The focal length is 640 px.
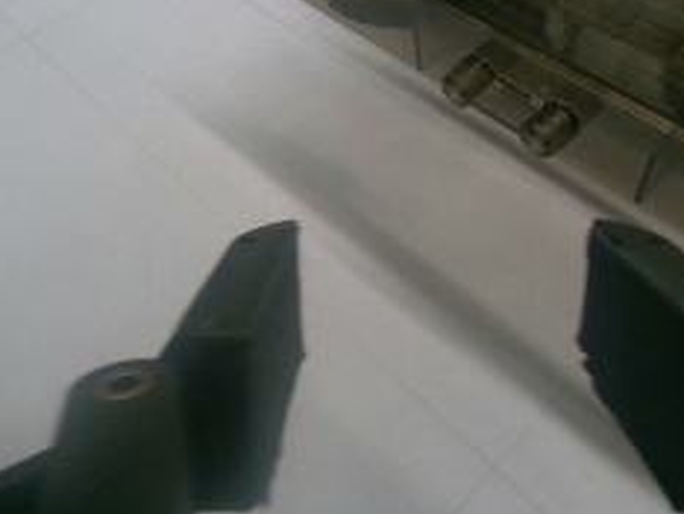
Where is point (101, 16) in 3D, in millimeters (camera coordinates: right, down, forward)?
(-123, -124, 331)

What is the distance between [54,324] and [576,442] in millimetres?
179

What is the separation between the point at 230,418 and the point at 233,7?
28.9 cm

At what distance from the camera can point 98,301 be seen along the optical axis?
235mm

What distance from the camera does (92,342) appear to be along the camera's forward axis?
226 mm

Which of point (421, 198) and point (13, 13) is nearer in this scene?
point (421, 198)

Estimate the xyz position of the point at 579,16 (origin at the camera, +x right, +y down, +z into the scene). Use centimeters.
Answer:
(8.6, -8.7, 22.1)

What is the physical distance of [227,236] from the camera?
24.3 centimetres

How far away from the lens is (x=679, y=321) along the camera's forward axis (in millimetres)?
72

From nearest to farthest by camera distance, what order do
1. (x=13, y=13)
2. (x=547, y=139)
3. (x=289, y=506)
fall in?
1. (x=547, y=139)
2. (x=289, y=506)
3. (x=13, y=13)

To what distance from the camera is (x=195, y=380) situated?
0.073 meters

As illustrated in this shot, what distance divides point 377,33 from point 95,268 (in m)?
0.136

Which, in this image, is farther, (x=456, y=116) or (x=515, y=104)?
(x=456, y=116)

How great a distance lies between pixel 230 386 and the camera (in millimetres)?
73

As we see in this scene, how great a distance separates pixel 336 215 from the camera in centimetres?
24.2

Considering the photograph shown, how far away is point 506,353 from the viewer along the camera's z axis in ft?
0.667

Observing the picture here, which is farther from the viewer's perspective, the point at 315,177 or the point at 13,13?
the point at 13,13

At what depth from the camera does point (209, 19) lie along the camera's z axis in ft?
1.044

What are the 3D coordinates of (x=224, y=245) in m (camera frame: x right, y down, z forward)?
(-0.043, -0.005, 0.241)

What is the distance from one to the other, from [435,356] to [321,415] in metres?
0.041

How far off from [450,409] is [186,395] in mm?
136

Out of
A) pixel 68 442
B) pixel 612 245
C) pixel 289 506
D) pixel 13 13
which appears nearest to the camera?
pixel 68 442
